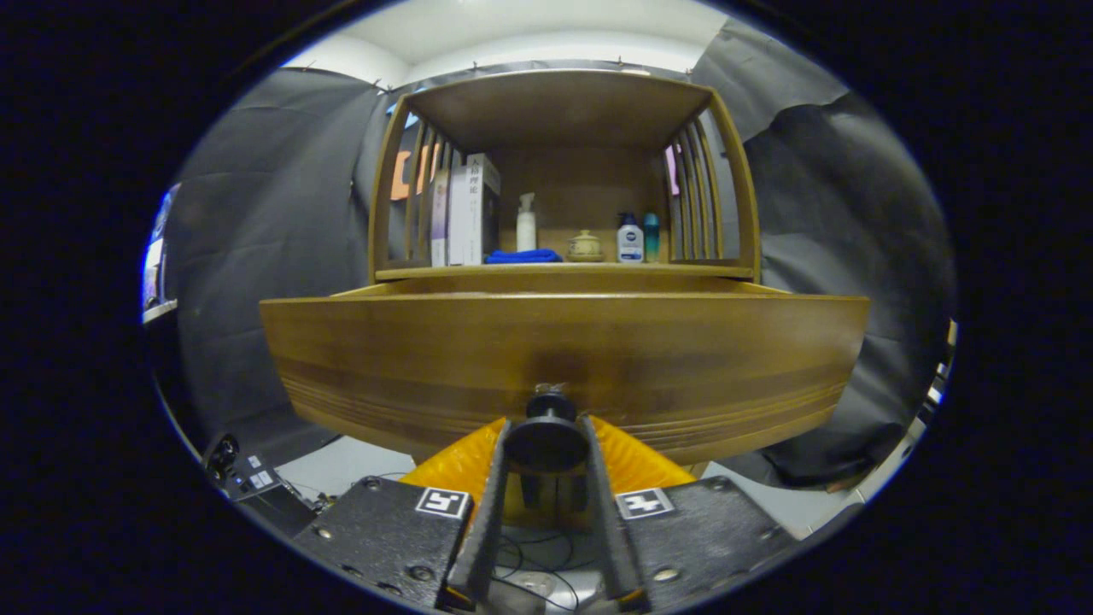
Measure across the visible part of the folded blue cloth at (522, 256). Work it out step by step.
Actual size ≈ 13.8 cm
Endpoints: (486, 258), (558, 255)
Size in the image = √((558 − 486)² + (258 − 255)²) = 72 px
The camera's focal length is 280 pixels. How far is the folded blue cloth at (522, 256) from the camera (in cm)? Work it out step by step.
Depth = focal length × actual size / size in the image = 280 × 13.8 / 72 = 53.7 cm
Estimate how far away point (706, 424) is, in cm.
14.2
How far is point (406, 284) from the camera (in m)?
0.347
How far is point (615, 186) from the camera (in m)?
0.606
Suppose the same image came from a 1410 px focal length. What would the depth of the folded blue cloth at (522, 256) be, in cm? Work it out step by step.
Depth = focal length × actual size / size in the image = 1410 × 13.8 / 72 = 270.2 cm
